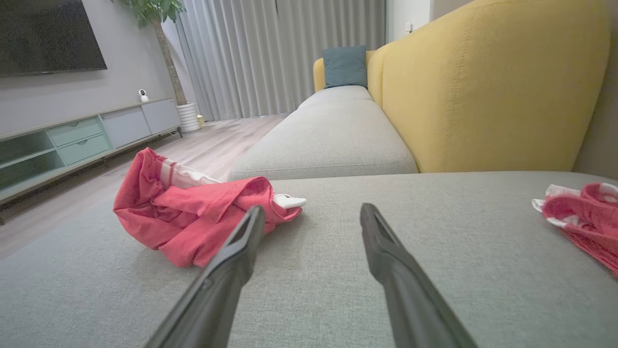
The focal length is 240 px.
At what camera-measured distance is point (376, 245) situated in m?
0.09

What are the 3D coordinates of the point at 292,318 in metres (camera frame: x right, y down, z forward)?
(-0.015, 0.110, 0.209)

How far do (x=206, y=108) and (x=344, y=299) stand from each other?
14.338 feet

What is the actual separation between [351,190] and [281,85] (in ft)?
11.92

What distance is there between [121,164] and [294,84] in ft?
8.11

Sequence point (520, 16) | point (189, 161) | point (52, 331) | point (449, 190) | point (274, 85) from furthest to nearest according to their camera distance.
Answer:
1. point (274, 85)
2. point (189, 161)
3. point (520, 16)
4. point (449, 190)
5. point (52, 331)

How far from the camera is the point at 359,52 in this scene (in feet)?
8.16

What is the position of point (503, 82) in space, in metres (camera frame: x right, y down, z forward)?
(0.377, -0.216, 0.448)

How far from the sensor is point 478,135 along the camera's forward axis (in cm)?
50.1

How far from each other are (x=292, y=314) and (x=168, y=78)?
13.099ft

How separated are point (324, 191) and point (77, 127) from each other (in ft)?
8.02

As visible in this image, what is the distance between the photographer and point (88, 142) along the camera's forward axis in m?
1.93

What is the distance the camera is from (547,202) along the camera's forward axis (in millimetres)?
261

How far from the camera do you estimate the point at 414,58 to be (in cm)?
70.4

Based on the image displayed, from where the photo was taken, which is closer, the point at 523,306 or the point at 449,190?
the point at 523,306

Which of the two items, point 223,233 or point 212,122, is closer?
point 223,233

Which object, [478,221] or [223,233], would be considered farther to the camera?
[478,221]

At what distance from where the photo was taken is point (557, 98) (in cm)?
44.1

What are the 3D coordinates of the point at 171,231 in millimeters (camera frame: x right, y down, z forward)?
(-168, 45, 286)

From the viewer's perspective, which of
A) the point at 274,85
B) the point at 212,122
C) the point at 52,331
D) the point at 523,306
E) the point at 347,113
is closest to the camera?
the point at 523,306

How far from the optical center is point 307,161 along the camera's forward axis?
0.67 m

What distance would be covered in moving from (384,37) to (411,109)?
3081 millimetres

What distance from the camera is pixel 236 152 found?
2135mm
